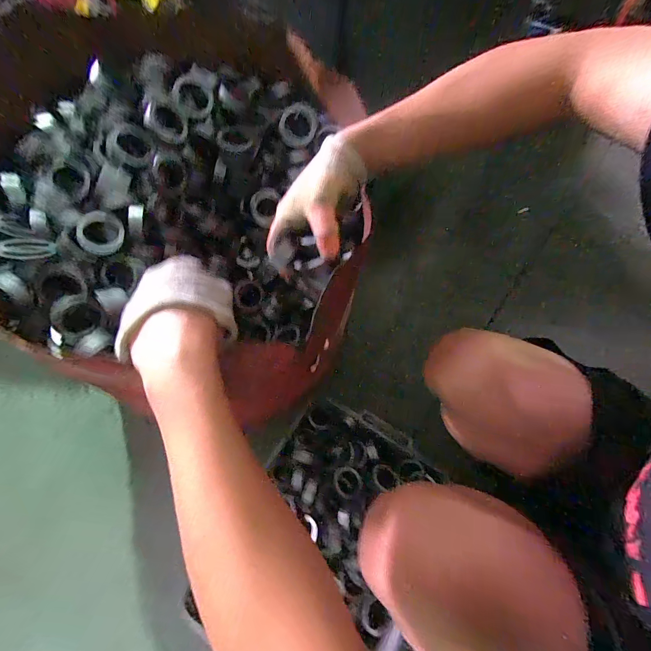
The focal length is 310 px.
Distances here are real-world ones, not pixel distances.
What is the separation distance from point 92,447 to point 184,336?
960 mm

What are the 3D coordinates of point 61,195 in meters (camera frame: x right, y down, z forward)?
(-0.334, -0.165, 0.395)

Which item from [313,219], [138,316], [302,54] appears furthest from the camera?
[302,54]

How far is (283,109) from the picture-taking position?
1.549ft

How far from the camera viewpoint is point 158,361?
22.6 centimetres

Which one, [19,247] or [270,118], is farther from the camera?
[270,118]

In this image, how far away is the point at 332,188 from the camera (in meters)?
0.30

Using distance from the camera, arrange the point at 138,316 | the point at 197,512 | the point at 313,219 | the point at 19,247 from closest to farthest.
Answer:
the point at 197,512, the point at 138,316, the point at 313,219, the point at 19,247

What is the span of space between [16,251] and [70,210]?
79mm

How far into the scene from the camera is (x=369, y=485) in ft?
1.84

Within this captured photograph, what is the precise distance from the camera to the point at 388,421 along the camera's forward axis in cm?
61.0

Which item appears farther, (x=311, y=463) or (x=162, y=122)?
(x=311, y=463)

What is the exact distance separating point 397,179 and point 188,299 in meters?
0.29

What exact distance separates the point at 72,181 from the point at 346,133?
357mm

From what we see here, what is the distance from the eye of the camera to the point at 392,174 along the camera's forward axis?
38.2 centimetres

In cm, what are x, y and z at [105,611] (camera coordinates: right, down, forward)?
(-48.6, 63.1, 68.9)

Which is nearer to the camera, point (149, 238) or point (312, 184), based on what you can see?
point (312, 184)

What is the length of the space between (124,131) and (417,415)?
2.141ft

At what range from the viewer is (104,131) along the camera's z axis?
430 mm

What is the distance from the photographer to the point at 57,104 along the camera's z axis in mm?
418

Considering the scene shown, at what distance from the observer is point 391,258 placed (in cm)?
50.2

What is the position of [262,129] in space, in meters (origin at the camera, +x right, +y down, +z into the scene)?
(-0.097, -0.303, 0.483)

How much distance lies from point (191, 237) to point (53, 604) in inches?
33.57
